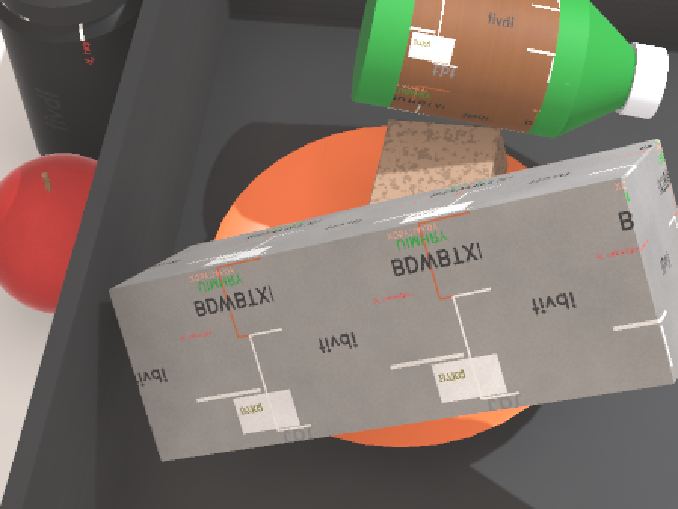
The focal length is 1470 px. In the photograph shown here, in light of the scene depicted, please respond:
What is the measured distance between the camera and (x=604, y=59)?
1.954ft

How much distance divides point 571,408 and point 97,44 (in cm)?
24.6

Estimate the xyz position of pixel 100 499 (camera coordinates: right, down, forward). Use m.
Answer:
(-0.092, 0.095, 0.566)

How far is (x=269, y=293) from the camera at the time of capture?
0.507 meters

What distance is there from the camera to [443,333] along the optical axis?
0.487 m

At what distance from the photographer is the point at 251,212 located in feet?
2.129

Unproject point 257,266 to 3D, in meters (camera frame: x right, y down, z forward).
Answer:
(-0.028, 0.004, 0.506)

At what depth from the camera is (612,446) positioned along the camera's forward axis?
60.0cm

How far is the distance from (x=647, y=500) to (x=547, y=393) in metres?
0.131

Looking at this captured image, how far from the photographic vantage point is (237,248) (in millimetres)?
542

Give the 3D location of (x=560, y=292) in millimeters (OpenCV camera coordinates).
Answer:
(70, 12, 469)

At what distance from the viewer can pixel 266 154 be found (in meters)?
0.688

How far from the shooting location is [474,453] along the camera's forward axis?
59.9cm

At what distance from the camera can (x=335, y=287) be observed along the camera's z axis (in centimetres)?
49.7
